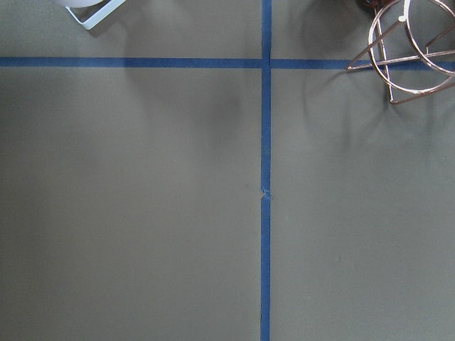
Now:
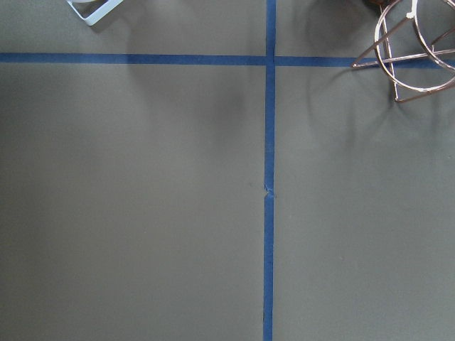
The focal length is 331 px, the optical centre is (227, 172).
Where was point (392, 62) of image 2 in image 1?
[387, 65]
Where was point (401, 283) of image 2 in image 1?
[397, 284]
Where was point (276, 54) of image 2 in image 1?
[272, 57]
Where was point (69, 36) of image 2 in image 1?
[67, 40]
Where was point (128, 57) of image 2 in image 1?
[125, 60]
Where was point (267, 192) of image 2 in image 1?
[264, 193]
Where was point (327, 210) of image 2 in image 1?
[323, 211]
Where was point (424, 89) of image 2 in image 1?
[418, 91]
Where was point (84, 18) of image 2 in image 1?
[82, 23]
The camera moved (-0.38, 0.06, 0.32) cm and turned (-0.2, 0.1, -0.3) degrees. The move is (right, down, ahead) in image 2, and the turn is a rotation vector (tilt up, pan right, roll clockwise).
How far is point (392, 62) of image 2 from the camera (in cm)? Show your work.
Match in image 1: (387, 65)
Lens distortion: small
Corrected for the turn = (387, 65) rotated by (0.2, -0.1, 0.3) degrees = (387, 65)
Parallax in x = 387 - 392 = -5 px, too small to triangulate
Estimated depth ≈ 34.4 cm
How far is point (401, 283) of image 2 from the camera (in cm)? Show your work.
Match in image 1: (397, 284)
Lens distortion: small
Corrected for the turn = (397, 284) rotated by (0.2, -0.1, 0.3) degrees = (395, 283)
Parallax in x = 395 - 401 = -6 px, too small to triangulate
Estimated depth ≈ 35.0 cm
